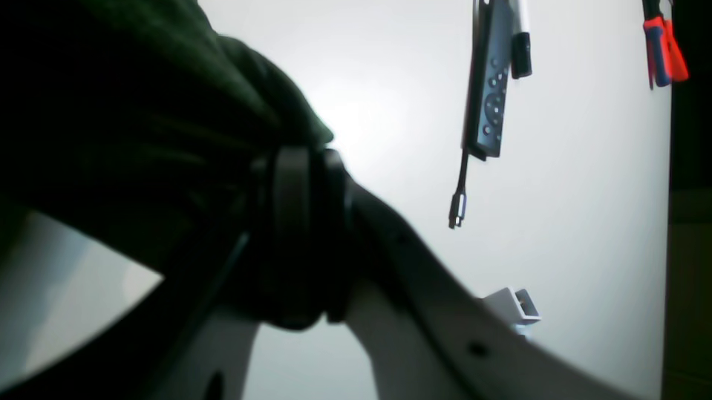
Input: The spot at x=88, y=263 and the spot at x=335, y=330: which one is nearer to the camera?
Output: the spot at x=88, y=263
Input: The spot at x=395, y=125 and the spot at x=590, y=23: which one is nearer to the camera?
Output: the spot at x=395, y=125
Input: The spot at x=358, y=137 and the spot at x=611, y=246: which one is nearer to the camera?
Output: the spot at x=358, y=137
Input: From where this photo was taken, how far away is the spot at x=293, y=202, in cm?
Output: 9.2 centimeters
